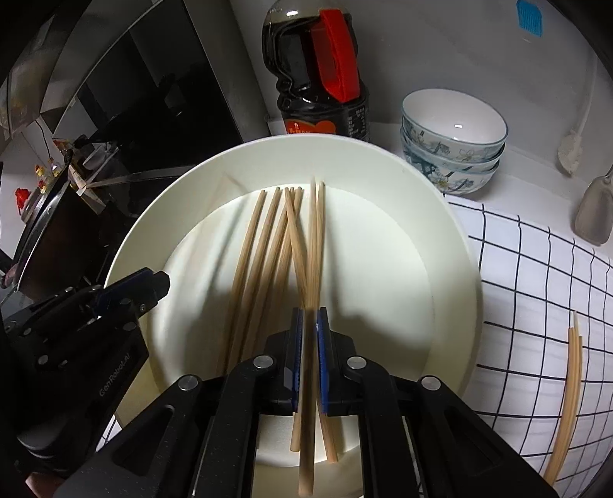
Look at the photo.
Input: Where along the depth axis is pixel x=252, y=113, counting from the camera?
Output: Around 30.1 centimeters.
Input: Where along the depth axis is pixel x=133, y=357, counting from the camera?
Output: Around 7.3 centimeters.
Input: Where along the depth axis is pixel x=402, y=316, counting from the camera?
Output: Around 15.7 centimeters.
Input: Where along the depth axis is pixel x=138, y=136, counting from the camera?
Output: Around 33.7 centimeters.
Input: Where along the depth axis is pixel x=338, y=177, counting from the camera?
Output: Around 22.3 centimeters.
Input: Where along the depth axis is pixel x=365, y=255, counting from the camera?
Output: Around 19.0 centimeters.
